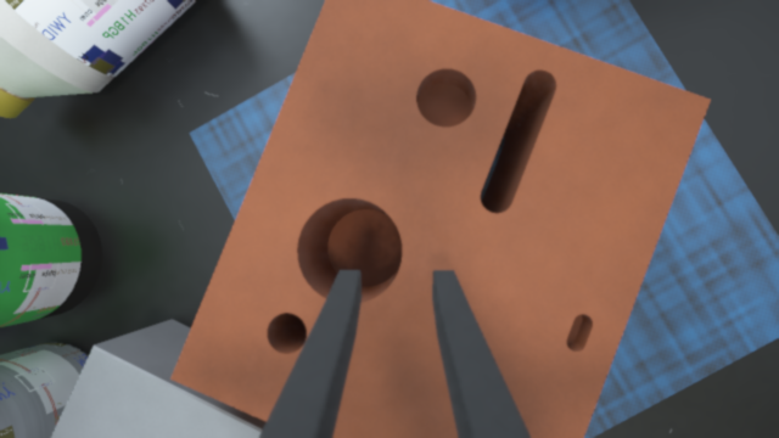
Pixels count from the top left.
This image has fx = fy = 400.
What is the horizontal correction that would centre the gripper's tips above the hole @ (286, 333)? 1.7 inches.
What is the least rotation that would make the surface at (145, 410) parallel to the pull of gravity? 90°.
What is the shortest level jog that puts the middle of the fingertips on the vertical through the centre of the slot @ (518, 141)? 2.5 inches.
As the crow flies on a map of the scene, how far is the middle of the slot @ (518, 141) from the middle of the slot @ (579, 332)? 2.7 inches.
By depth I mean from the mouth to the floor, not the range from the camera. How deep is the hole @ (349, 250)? 2.1 inches.
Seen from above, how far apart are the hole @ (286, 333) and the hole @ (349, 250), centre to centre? 1.5 inches.
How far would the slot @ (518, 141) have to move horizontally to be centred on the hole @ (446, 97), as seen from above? 1.2 inches.
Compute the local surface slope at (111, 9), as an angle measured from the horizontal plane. 63°.
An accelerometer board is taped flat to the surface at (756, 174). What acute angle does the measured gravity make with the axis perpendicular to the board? 0°.
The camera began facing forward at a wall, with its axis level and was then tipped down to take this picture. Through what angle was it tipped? 86°.
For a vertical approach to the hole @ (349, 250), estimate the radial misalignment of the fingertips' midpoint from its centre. 0.8 inches.
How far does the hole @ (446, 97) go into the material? 0.5 inches.
